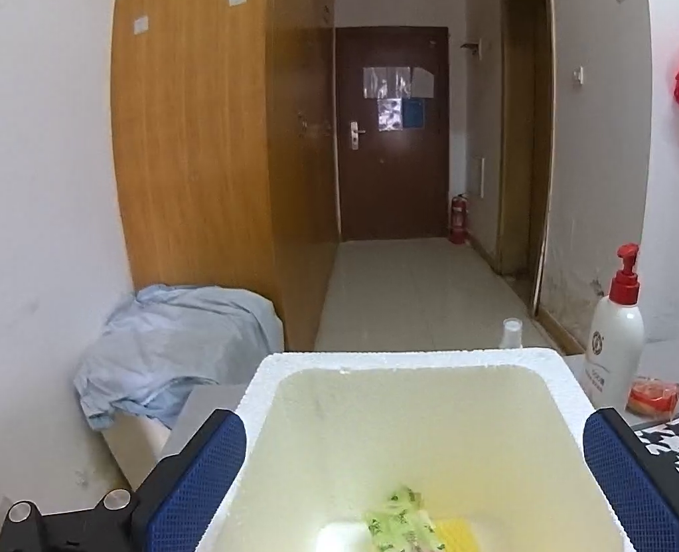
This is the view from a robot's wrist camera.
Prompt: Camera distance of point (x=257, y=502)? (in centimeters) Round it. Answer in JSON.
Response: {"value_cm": 16}

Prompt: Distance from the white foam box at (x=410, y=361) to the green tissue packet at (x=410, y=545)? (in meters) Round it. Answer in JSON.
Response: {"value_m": 0.11}

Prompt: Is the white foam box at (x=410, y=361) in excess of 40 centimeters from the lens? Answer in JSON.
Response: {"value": false}

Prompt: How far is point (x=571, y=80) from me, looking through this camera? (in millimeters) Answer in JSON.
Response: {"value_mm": 1511}

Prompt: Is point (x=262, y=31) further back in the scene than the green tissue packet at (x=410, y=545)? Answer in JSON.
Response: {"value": true}

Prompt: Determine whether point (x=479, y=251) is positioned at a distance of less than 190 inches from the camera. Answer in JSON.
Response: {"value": true}

